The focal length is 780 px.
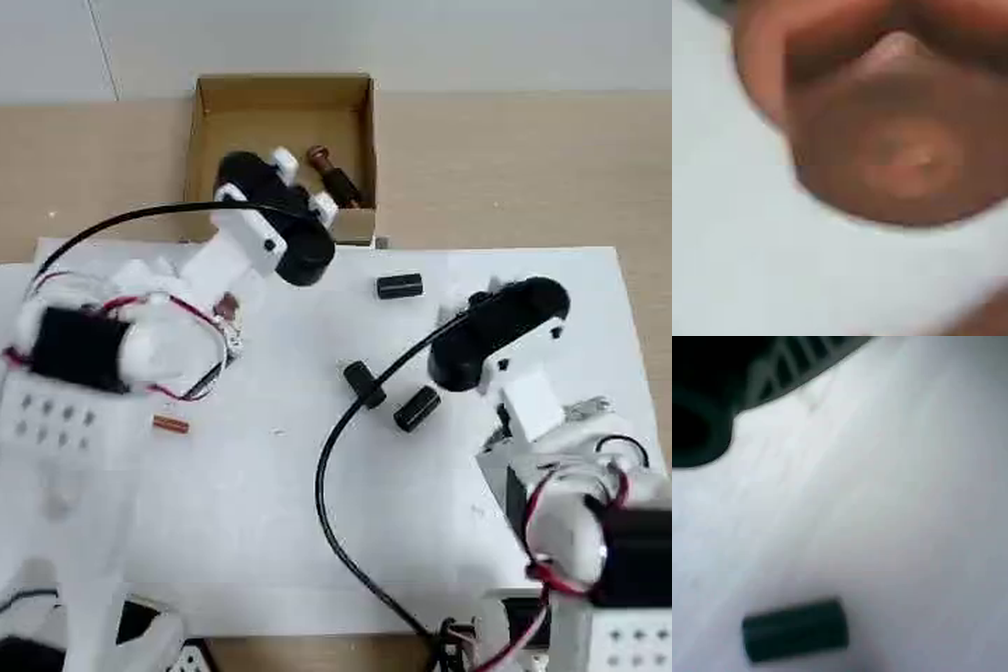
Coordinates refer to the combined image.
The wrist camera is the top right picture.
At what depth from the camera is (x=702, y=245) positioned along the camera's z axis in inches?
10.31

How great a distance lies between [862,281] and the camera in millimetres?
262

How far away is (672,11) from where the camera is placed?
0.256 metres

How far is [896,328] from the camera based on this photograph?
0.862 feet

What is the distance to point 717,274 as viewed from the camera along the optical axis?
26.2 cm

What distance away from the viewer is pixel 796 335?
0.263 meters

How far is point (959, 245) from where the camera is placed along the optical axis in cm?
26.1

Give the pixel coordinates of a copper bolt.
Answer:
[910, 81]

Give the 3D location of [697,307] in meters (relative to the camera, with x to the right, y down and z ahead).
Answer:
(-0.048, 0.048, 0.263)

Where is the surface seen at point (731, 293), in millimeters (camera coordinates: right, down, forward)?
(-36, 43, 263)

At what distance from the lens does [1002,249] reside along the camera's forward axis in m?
0.260
